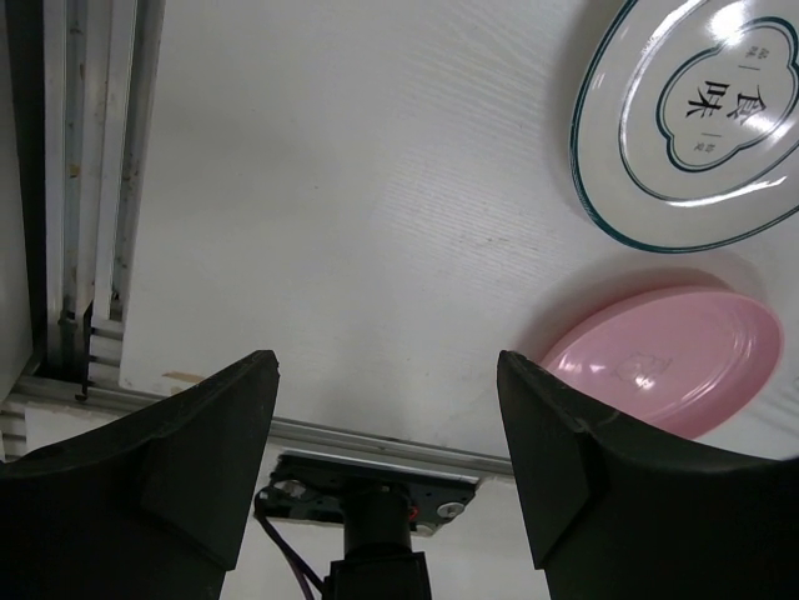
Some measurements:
Question: Would going 30 centimeters forward leave the gripper's fingertips short of the pink plate at (678, 356)? Yes or no?
Answer: no

Question: I need the cream plate at (687, 131) lined up with the gripper without moving the gripper. Should I move it left or right, as it appears in the image?
Answer: left

Question: which way would the pink plate at (678, 356) have to go, left or right, to be in the middle of the frame horizontally?
Answer: left

Question: Moving the cream plate at (687, 131) so it sits at the pink plate at (678, 356): farther from the camera, or closer to the camera?
Answer: farther

